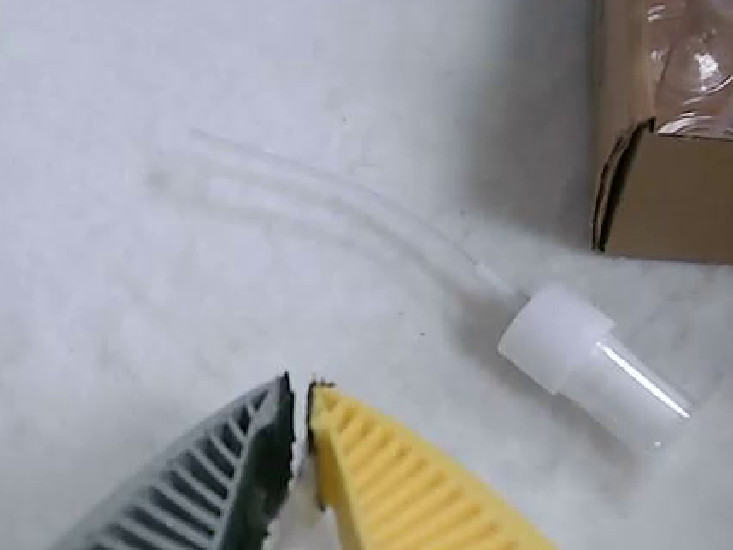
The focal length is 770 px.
Q1. How far is pixel (557, 24) from where the picture was taken? Give it in cm.
A1. 24.0

Q2. Pixel (315, 26) or pixel (200, 328), which one's closer?
A2. pixel (200, 328)

Q3. how far between pixel (246, 456) and pixel (609, 74)
Give it in cm.
A3. 13.3

Q4. Compute the depth difference, pixel (166, 224) minus pixel (246, 456). Give it in cm.
A4. 10.7

Q5. Give me the depth of pixel (609, 74). Give it in cm.
A5. 18.9

